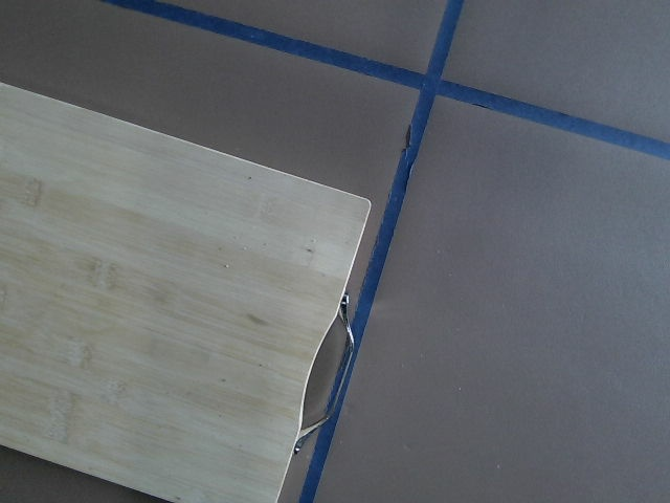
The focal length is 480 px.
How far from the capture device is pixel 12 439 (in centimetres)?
33.1

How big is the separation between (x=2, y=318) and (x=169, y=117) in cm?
17.7

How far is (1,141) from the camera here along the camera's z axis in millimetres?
322

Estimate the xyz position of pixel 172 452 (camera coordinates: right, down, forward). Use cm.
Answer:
(-11.1, 13.8, 32.9)

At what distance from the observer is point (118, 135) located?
1.052 ft

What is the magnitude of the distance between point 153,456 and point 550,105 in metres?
0.358

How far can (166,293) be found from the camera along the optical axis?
1.060 ft

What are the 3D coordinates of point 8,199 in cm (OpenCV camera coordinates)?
(-21.9, -3.4, 32.2)

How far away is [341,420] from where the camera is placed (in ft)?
1.116

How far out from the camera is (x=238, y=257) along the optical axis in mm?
321

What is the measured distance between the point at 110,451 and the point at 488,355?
268 mm

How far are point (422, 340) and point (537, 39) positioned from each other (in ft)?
0.708

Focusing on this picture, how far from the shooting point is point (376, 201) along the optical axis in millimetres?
330

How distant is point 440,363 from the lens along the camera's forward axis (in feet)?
1.103

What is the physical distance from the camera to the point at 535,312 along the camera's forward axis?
0.332m

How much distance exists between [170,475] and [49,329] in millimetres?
128

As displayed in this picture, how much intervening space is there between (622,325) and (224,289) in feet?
0.892

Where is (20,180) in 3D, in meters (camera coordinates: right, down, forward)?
(-0.211, -0.046, 0.322)
